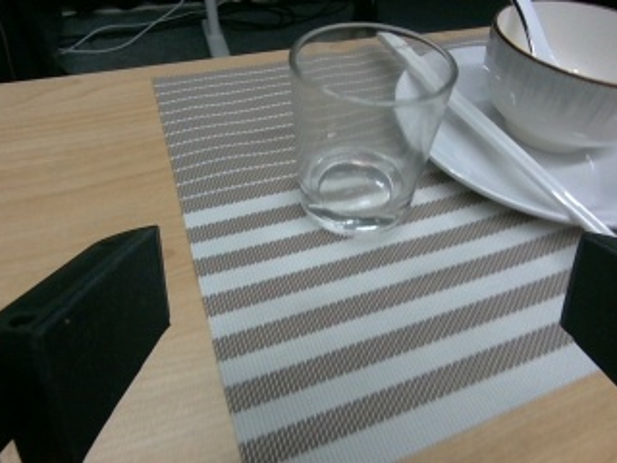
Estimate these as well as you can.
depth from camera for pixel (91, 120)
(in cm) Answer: 29.1 cm
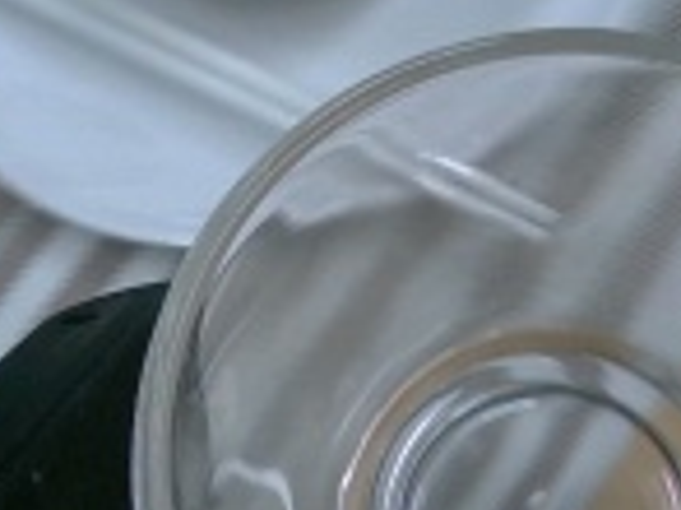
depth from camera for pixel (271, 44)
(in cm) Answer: 26.1 cm
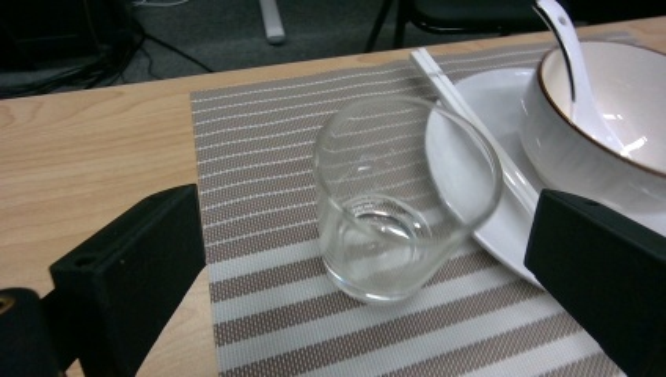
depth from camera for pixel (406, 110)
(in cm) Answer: 15.7 cm
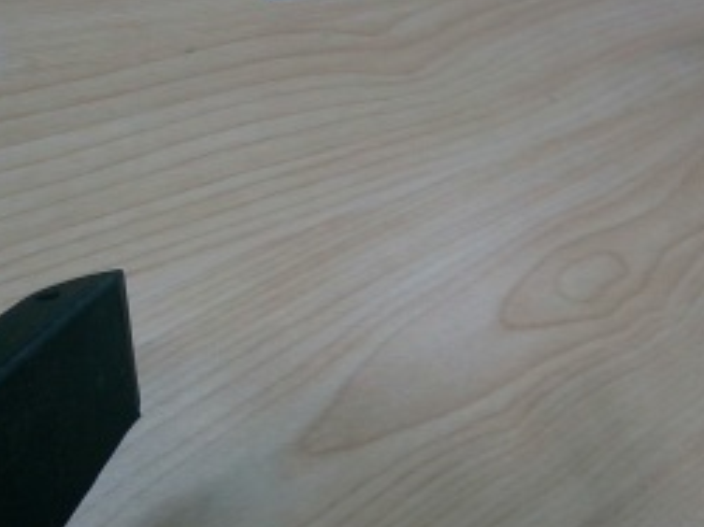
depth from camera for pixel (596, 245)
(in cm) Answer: 16.7 cm
